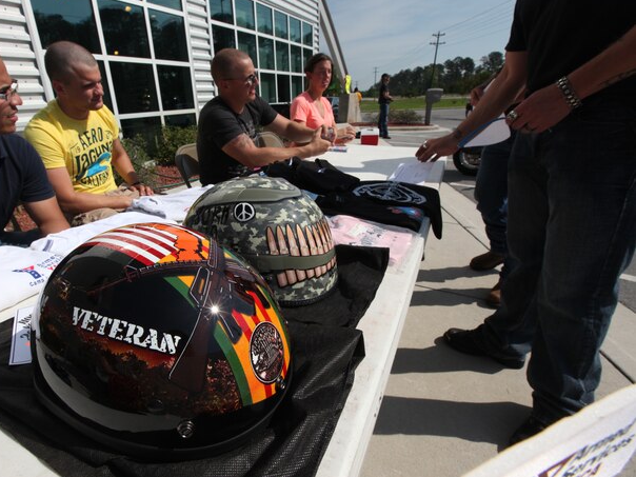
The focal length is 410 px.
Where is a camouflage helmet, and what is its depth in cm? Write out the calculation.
Location: (272, 234)
Edge pixels: (212, 187), (335, 283)
Apparent span = √((335 - 212)² + (283 - 187)²) = 156 px
Real span ≈ 24.5 cm
Depth = focal length · real span / apparent span = 410 · 24.5 / 156 = 64.4 cm
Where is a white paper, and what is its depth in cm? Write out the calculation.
Location: (21, 337)
Edge pixels: (18, 363), (24, 307)
Apparent span = √((24 - 18)² + (363 - 307)²) = 56 px
Real span ≈ 7.6 cm
Depth = focal length · real span / apparent span = 410 · 7.6 / 56 = 55.6 cm
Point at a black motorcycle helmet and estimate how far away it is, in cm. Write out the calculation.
Location: (160, 343)
Edge pixels: (38, 305), (286, 385)
Apparent span = √((286 - 38)² + (385 - 305)²) = 261 px
Real span ≈ 28.4 cm
Depth = focal length · real span / apparent span = 410 · 28.4 / 261 = 44.6 cm
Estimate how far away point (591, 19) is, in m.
0.546
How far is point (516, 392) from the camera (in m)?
0.823
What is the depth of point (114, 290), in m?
0.448
